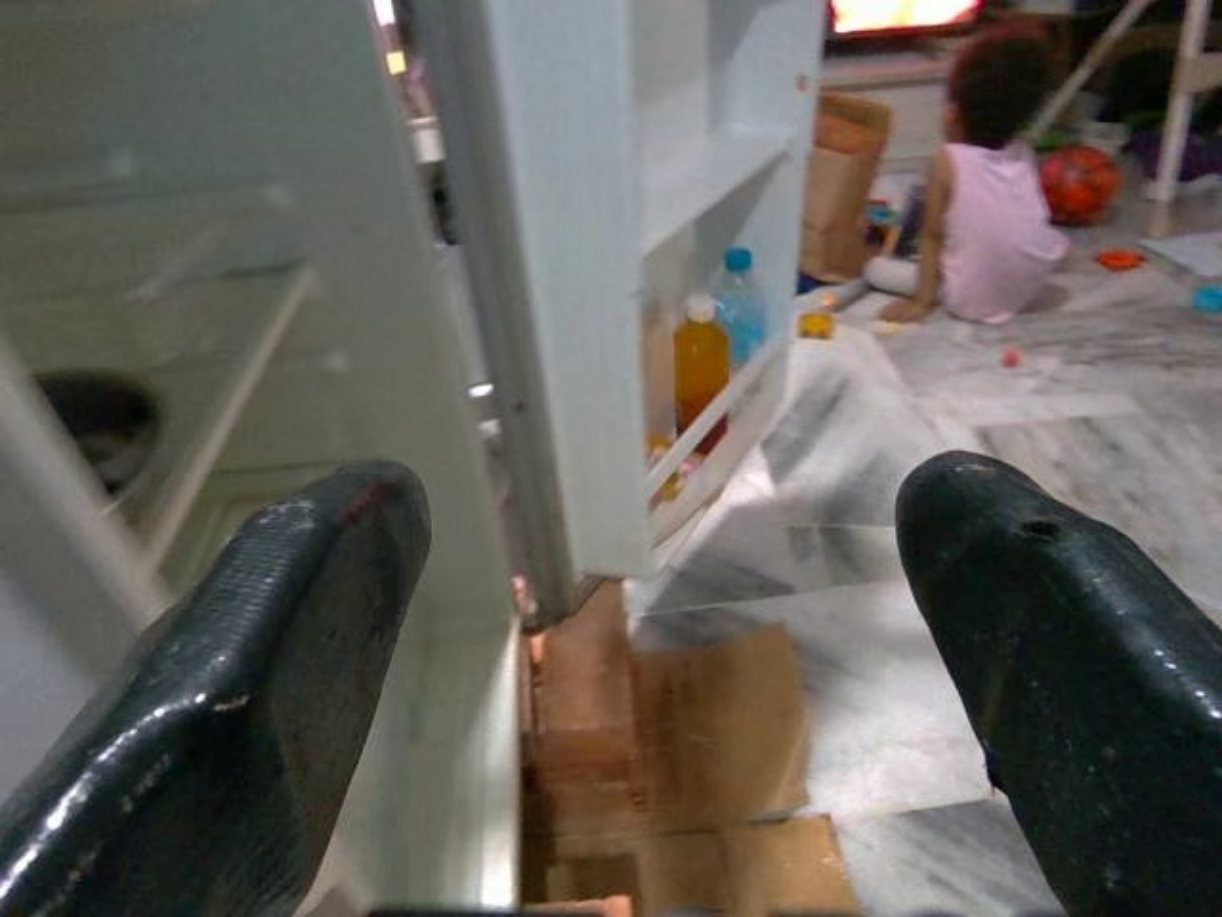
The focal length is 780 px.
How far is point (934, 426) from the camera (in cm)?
132.3
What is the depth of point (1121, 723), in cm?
6.4
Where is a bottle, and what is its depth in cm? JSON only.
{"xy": [739, 304], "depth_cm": 87.7}
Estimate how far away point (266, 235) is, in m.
0.494
